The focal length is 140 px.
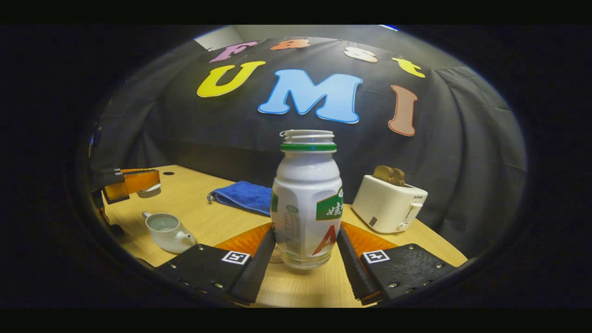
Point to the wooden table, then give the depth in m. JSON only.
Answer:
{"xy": [199, 218], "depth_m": 0.223}

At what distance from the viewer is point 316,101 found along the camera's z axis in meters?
0.42

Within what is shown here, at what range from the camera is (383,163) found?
1.447 feet

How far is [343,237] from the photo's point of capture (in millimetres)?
106

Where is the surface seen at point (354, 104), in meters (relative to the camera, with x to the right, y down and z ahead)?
(0.204, -0.294, 0.394)

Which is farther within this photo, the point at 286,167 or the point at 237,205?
the point at 237,205

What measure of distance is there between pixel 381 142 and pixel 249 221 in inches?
19.80

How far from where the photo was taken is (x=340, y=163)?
477mm

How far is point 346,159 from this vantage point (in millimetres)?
468

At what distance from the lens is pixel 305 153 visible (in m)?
0.09

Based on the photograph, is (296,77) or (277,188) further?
(296,77)

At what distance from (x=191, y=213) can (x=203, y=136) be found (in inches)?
18.91

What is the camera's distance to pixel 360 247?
85mm

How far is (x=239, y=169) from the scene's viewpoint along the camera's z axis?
546 mm

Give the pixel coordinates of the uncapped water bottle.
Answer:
[307,203]

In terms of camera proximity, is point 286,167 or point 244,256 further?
point 286,167

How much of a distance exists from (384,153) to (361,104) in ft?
0.72

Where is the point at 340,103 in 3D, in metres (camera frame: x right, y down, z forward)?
(0.156, -0.294, 0.405)

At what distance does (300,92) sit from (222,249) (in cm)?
53.3
